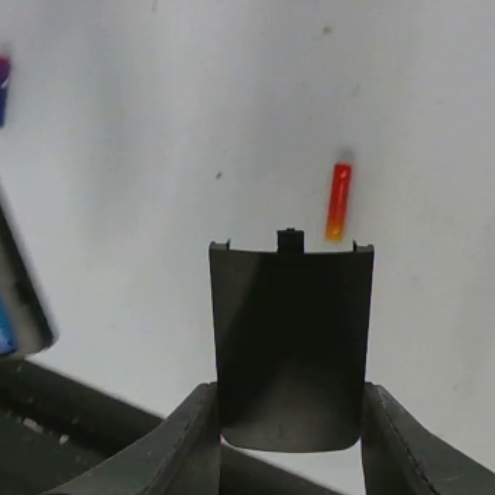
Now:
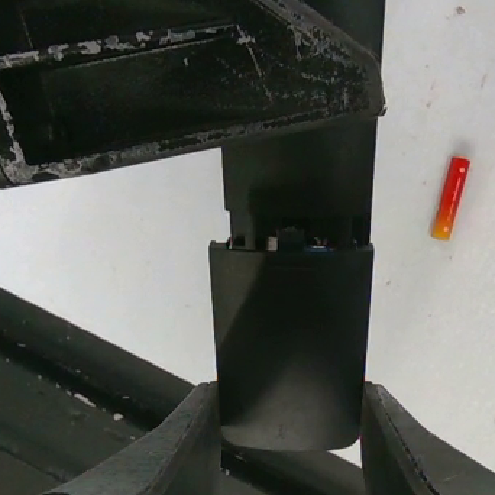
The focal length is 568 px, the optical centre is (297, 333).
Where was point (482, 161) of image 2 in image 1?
[364, 164]
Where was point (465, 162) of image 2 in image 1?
[346, 168]
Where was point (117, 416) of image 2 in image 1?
[63, 439]
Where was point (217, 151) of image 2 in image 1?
[128, 182]
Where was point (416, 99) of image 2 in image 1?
[297, 114]
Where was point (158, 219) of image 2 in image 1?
[83, 250]
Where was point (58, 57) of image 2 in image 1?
moved
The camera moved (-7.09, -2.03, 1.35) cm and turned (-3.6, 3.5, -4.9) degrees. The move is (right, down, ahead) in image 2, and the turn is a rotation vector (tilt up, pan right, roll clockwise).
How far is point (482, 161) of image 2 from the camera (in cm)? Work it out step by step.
Same point in image 1: (364, 164)
Lens distortion: small
Without the rotation = (364, 164) rotated by (3.6, -3.5, 4.9) degrees = (346, 131)
Shift in x = 346 − 482 = -136 px
Pixels from centre = 346 − 297 = 49 px
Depth = (focal length × move right − pixels from centre × move ahead) / shift = (568 × (-7.09) − 49 × 1.35) / (-136) = (-4027.12 − 66.15) / (-136) = -4093.27 / (-136) = 30.1 cm
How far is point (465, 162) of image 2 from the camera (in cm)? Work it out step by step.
Same point in image 1: (346, 168)
Lens distortion: small
Without the rotation = (346, 168) rotated by (3.6, -3.5, 4.9) degrees = (328, 133)
Shift in x = 328 − 465 = -137 px
Pixels from centre = 328 − 297 = 31 px
Depth = (focal length × move right − pixels from centre × move ahead) / shift = (568 × (-7.09) − 31 × 1.35) / (-137) = (-4027.12 − 41.85) / (-137) = -4068.97 / (-137) = 29.7 cm
